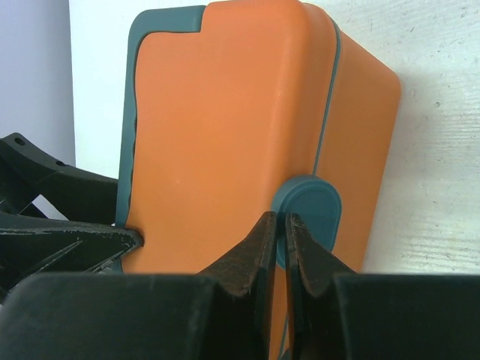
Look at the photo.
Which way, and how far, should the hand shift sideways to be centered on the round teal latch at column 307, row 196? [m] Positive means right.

0.013

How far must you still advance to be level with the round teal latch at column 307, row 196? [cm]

1.0

